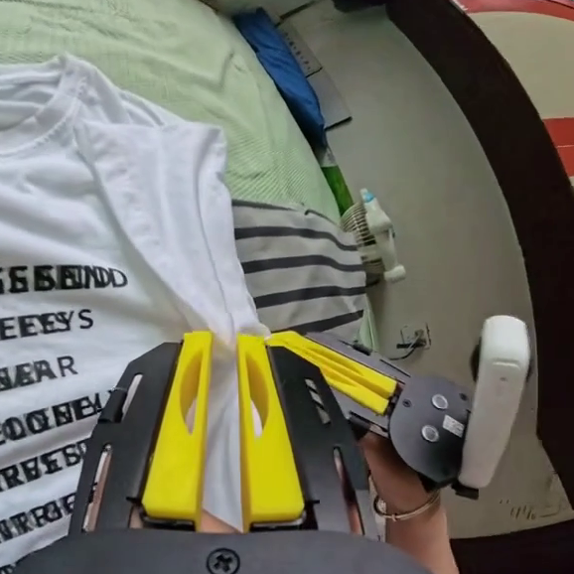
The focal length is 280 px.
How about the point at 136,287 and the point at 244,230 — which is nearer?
the point at 136,287

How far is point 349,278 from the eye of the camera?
563mm

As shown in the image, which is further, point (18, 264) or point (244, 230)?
point (244, 230)

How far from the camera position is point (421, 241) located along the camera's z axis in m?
1.334

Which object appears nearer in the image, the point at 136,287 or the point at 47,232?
the point at 47,232

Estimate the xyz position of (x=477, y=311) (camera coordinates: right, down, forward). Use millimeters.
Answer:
(946, 69, 1239)

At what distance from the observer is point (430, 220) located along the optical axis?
4.290 ft

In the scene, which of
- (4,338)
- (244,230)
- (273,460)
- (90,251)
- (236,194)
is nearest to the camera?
(273,460)

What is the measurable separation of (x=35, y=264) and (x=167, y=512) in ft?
0.679

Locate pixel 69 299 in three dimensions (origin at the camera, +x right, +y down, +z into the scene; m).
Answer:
(-0.168, 0.002, 0.174)

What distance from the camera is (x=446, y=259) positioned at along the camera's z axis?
1.290m

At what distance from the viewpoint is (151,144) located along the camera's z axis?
283 millimetres

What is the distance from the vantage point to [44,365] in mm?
143

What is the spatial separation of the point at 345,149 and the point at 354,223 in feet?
1.868

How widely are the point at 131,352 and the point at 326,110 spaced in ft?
5.391

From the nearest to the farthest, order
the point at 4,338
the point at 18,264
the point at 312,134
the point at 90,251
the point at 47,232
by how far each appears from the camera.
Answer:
the point at 4,338 < the point at 18,264 < the point at 47,232 < the point at 90,251 < the point at 312,134

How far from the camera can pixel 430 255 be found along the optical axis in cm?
132.1

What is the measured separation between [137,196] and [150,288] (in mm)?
95

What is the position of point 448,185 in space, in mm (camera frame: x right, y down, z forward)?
(797, -523, 1255)

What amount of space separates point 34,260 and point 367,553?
9.85 inches

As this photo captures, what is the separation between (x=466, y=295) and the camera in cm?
126.0

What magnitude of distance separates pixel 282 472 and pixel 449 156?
160.1 centimetres

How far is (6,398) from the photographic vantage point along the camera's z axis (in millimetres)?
111
